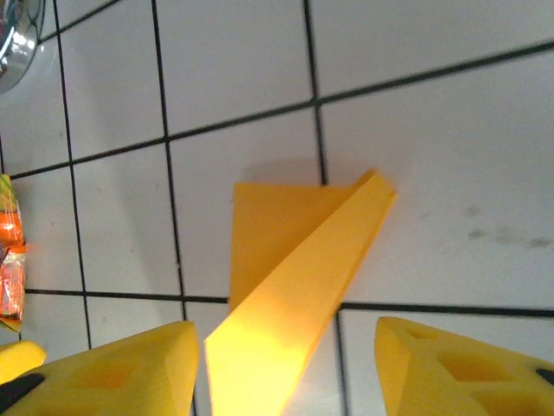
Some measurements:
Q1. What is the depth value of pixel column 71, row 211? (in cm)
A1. Measured from the camera, pixel column 71, row 211 is 26.2 centimeters away.

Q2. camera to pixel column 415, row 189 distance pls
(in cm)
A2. Pixel column 415, row 189 is at a depth of 14.9 centimeters.

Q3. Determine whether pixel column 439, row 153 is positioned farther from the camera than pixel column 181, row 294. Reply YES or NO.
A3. NO

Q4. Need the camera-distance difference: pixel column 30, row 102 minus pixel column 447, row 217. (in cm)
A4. The range offset of pixel column 30, row 102 beyond pixel column 447, row 217 is 13.6 centimeters.

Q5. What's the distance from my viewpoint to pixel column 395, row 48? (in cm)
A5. From where the picture was taken, pixel column 395, row 48 is about 15.0 centimeters away.

